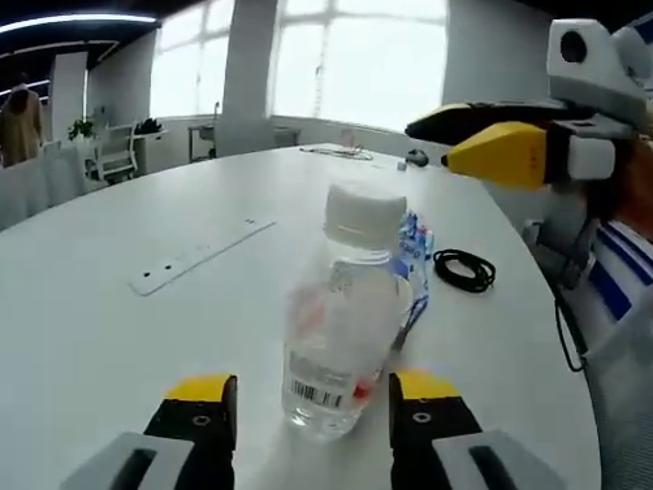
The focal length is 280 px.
How far into the scene is the point at (x=215, y=131), counting from the camera? Tell me briefly.
Looks like 1429 millimetres.
Which is the far one, the point at (x=191, y=155) or the point at (x=132, y=316)? Tell me briefly.
The point at (x=191, y=155) is farther.
How far is the point at (x=284, y=219) located from the point at (x=258, y=380)? Tell me briefly.
They're about 363 millimetres apart.
Please report the distance between the lens and the point at (x=258, y=380). Tell me briefly.
It's 209 millimetres away.
Tell me the distance from the viewpoint to the point at (x=364, y=152). Tell me briefly.
1745 millimetres.
